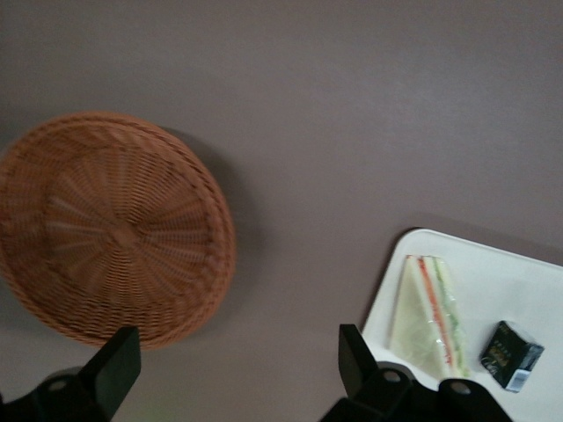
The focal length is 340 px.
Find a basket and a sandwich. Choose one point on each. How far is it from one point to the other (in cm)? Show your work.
Basket: at (115, 228), depth ≈ 43.8 cm
Sandwich: at (427, 317), depth ≈ 46.3 cm
Offset in the image plane ≈ 43.0 cm
Depth offset = 46.3 - 43.8 = 2.5 cm
Straight-line distance = sqrt(offset in the image plane^2 + depth offset^2) = sqrt(43.0^2 + 2.5^2) = 43.1 cm
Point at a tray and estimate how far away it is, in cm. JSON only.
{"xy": [520, 280], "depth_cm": 45.4}
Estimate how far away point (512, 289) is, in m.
0.458
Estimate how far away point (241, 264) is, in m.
0.458
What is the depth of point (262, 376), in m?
0.504
